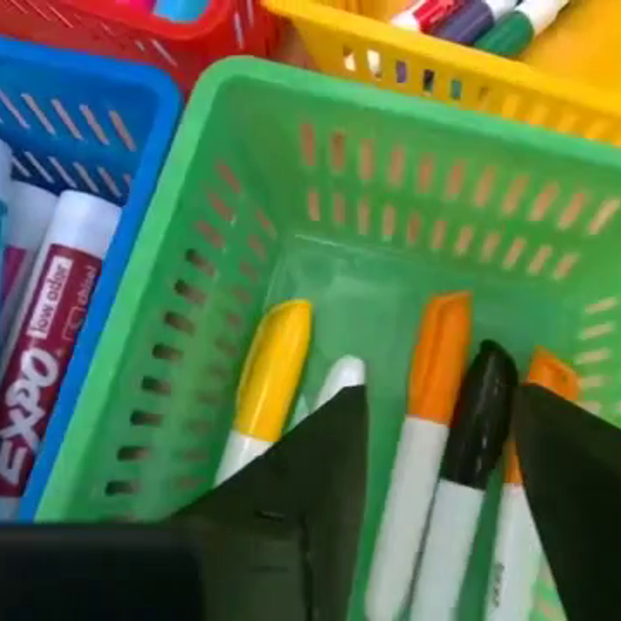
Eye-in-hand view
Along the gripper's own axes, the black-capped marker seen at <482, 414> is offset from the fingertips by 1.2 centimetres right, 1.8 centimetres down and 3.1 centimetres forward.
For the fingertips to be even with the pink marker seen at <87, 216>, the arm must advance 5.3 centimetres.
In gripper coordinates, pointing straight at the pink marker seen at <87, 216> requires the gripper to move up.
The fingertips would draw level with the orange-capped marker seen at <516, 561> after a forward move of 1.2 centimetres.
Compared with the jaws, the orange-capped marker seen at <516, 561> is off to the right.
